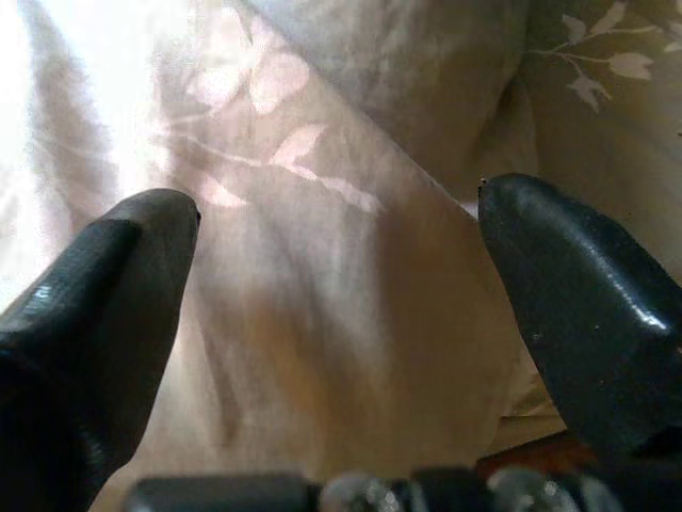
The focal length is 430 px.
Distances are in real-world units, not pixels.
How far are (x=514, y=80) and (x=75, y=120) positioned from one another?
19.9cm

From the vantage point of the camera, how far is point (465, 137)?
179mm

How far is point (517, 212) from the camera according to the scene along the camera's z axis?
0.085 m

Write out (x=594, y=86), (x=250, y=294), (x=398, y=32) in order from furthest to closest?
(x=594, y=86) > (x=398, y=32) > (x=250, y=294)

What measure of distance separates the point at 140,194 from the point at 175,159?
0.046 m

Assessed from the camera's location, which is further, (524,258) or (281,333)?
(281,333)

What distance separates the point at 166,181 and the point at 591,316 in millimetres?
111

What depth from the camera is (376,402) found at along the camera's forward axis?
12.5 centimetres

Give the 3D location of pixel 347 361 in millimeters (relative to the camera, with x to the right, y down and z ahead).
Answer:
(2, 30, 123)

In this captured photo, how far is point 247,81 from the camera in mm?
134

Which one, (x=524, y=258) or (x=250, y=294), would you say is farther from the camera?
(x=250, y=294)

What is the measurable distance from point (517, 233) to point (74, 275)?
7.6 centimetres

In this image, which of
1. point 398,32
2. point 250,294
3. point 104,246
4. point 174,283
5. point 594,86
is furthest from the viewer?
point 594,86

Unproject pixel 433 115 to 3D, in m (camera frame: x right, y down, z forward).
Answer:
(0.034, -0.051, 0.163)

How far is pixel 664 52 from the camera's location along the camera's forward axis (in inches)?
9.32

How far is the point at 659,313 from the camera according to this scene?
5.6cm

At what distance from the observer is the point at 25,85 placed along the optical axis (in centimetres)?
13.6

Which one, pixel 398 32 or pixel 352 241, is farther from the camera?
pixel 398 32

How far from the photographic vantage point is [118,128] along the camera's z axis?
0.131 meters

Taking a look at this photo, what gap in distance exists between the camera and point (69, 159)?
12.8cm

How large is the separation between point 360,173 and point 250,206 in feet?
0.109

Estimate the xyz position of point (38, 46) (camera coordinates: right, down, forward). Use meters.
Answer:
(-0.099, -0.067, 0.142)

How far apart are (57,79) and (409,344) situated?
0.444ft
